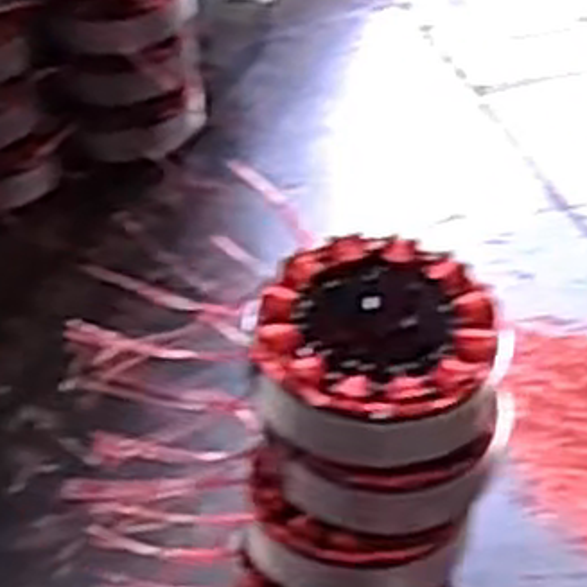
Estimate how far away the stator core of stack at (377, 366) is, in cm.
47.2
